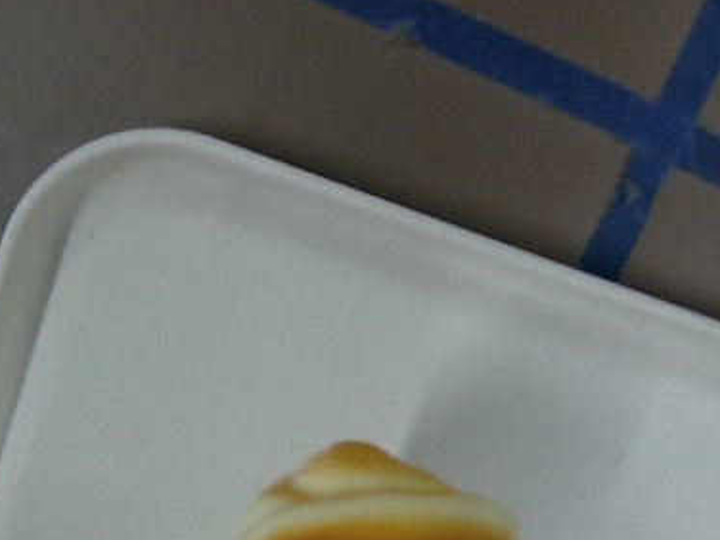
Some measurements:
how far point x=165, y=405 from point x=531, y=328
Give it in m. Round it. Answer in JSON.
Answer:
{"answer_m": 0.08}
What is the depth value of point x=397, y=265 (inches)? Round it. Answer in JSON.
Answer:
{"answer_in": 8}
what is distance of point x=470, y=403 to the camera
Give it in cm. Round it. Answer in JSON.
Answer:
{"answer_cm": 21}
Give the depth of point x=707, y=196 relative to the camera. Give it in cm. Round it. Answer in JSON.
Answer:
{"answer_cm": 21}
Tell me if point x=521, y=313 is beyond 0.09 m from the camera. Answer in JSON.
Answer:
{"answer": true}
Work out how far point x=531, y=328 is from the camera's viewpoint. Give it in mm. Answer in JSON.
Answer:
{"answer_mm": 204}
